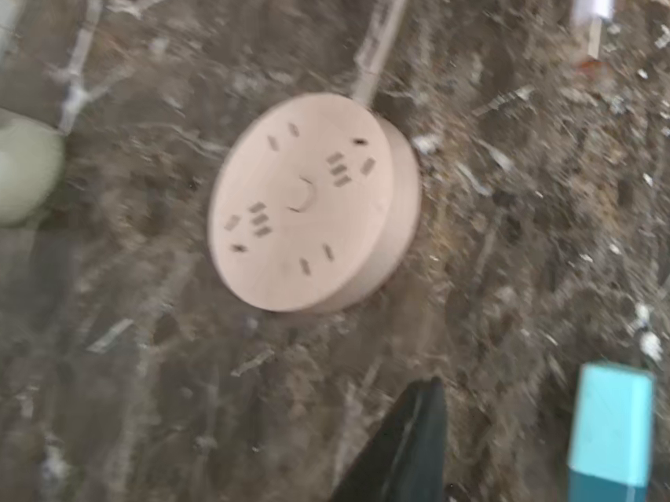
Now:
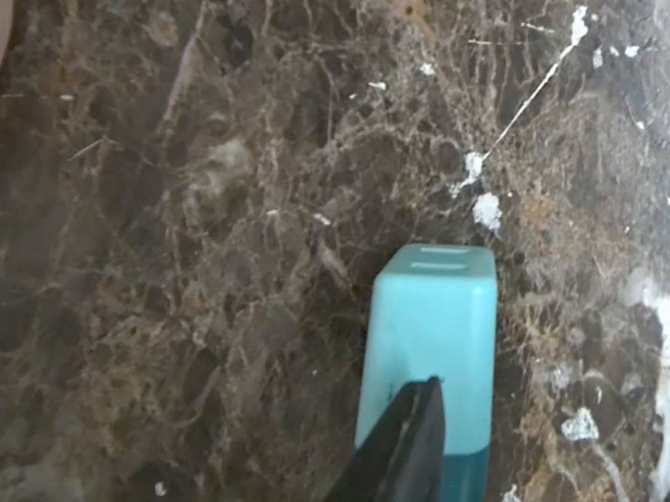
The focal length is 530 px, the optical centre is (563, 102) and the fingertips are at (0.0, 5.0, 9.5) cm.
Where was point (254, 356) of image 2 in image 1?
[510, 423]
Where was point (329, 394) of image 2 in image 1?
[550, 459]
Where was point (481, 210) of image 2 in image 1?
[648, 345]
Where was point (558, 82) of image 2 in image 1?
out of view
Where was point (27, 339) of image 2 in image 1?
[401, 392]
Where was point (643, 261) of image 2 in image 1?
out of view
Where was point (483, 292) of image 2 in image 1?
[641, 384]
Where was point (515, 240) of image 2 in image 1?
out of view
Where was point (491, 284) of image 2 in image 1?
[646, 381]
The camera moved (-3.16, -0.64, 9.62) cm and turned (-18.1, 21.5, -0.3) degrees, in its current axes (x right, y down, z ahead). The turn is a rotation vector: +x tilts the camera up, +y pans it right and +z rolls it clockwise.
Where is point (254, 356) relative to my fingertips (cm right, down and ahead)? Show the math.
Match in image 1: (510, 423)
Lens distortion: small, but non-square pixels can throw off triangulation
Depth by eye ≈ 13.9 cm
Right of the camera ≈ -8.1 cm
Down from the camera ≈ 6.2 cm
Offset = (right, down, depth) - fingertips = (-8.1, 6.2, 13.9) - (0.0, 5.0, 9.5) = (-8.1, 1.2, 4.4) cm
Between the fingers? no
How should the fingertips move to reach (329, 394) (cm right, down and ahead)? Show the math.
Match in image 1: (550, 459)
Lens distortion: small, but non-square pixels can throw off triangulation
Depth by eye ≈ 14.2 cm
Right of the camera ≈ -6.3 cm
Down from the camera ≈ 7.3 cm
Offset = (right, down, depth) - fingertips = (-6.3, 7.3, 14.2) - (0.0, 5.0, 9.5) = (-6.3, 2.3, 4.7) cm
Between the fingers? no
